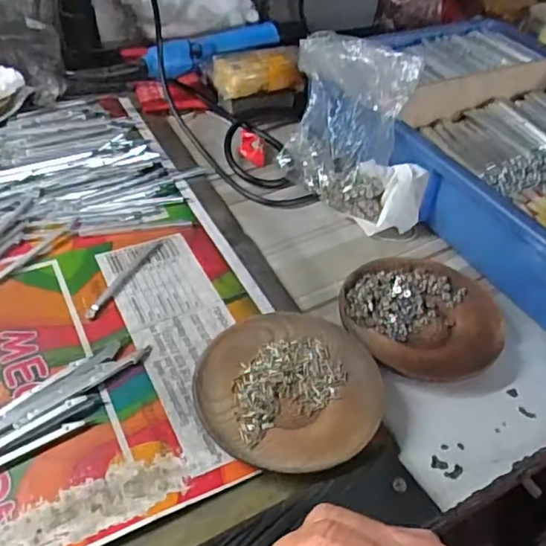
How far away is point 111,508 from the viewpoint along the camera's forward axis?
12.08 inches

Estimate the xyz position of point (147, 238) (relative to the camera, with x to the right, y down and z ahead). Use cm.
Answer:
(-10.2, -2.8, 47.0)

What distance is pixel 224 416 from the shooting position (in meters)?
0.346

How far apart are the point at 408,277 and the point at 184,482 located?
0.747ft

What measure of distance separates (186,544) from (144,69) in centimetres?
46.6

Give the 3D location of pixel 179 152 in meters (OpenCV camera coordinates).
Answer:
(-0.095, -0.122, 0.587)

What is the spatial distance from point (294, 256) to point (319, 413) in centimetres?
15.3

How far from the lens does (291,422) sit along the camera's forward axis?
0.351 m

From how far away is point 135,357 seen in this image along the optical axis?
380 mm

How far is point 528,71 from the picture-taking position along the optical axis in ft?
2.063

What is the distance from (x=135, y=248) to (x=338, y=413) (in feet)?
0.693

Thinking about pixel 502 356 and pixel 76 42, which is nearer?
pixel 502 356

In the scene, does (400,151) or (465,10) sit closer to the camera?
(400,151)

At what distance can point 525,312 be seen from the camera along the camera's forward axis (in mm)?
445

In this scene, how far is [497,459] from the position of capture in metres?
0.354

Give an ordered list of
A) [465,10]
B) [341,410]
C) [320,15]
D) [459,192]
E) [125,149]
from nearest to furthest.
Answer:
[341,410] → [459,192] → [125,149] → [320,15] → [465,10]

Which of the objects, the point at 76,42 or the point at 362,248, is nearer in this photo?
the point at 362,248

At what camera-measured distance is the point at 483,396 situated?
0.388 meters

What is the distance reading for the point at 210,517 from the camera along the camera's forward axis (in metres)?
0.311

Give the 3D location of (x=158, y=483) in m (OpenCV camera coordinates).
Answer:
(-0.064, 0.117, 0.319)

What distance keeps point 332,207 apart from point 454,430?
0.232m

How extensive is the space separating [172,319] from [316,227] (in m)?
0.162

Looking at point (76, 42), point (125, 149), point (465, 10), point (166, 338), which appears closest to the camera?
point (166, 338)
